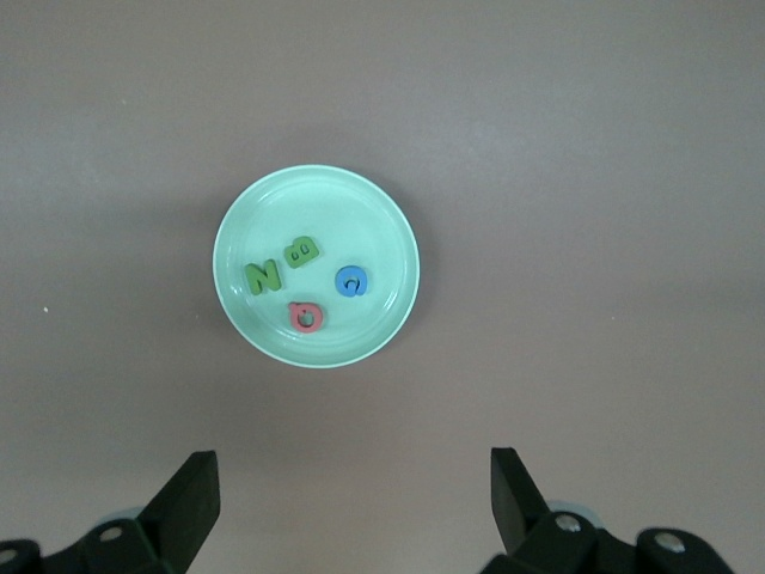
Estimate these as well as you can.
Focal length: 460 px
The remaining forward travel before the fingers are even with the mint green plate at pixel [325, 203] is 300 millimeters.
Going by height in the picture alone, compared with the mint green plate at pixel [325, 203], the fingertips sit lower.
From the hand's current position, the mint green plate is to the left.
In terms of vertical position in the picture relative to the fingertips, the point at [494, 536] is further down.
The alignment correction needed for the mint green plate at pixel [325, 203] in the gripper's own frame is 44 millimeters left and 108 millimeters up.
